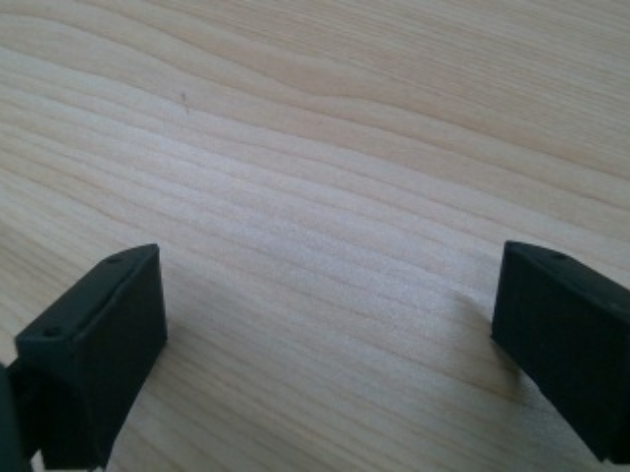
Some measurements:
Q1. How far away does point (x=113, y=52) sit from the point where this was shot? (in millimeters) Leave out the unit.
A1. 148

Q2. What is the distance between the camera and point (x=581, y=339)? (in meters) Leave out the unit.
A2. 0.066

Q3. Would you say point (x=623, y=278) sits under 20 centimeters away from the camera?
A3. Yes.

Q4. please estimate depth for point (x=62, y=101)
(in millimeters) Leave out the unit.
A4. 136

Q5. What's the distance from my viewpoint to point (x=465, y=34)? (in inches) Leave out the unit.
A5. 6.2

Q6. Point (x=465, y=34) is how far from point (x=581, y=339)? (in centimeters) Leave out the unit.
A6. 12.8

